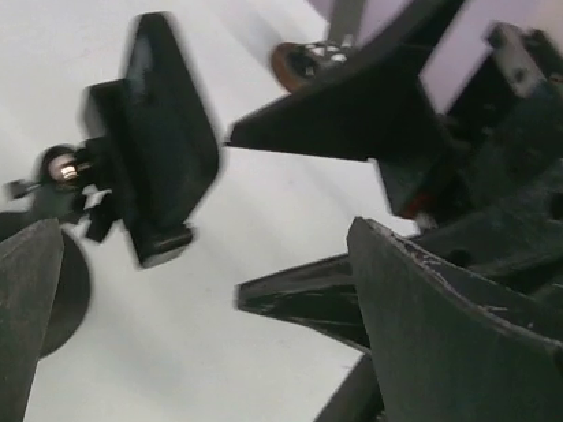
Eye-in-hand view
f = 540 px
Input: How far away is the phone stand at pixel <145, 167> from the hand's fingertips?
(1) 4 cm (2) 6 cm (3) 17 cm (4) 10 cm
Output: 4
